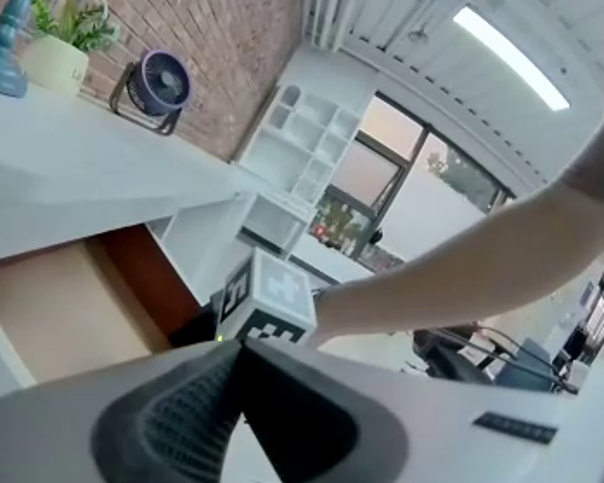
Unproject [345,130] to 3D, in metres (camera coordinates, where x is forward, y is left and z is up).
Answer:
(2.837, -0.521, 1.230)

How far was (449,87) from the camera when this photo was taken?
286.6cm

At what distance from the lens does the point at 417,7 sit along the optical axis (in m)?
1.884

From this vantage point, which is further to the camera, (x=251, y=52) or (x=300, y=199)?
(x=300, y=199)

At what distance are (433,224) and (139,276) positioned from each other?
4.023m

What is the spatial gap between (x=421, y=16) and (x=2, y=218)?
309.6cm

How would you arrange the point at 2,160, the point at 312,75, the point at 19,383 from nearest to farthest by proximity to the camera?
the point at 2,160 → the point at 19,383 → the point at 312,75

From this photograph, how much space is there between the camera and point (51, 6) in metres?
0.273

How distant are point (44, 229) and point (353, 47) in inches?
141.88

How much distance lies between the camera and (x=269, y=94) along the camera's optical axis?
8.951ft

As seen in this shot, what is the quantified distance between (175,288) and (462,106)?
4.018 m

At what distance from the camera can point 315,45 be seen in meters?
2.664

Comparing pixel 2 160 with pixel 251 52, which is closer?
pixel 2 160

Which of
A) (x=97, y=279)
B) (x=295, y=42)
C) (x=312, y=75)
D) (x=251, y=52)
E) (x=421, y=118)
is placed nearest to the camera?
(x=97, y=279)

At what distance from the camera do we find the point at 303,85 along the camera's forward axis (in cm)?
279.6

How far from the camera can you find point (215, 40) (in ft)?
3.494

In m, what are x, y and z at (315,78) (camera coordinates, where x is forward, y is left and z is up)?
(2.800, -0.236, 1.908)

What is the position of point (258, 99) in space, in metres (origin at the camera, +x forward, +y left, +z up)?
(2.505, 0.409, 1.504)

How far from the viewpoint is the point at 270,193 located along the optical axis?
2523 mm

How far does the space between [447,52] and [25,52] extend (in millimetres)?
3357

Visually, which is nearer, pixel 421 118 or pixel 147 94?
pixel 147 94

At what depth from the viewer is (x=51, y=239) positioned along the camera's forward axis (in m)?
0.137

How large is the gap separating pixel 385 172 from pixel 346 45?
66.76 inches
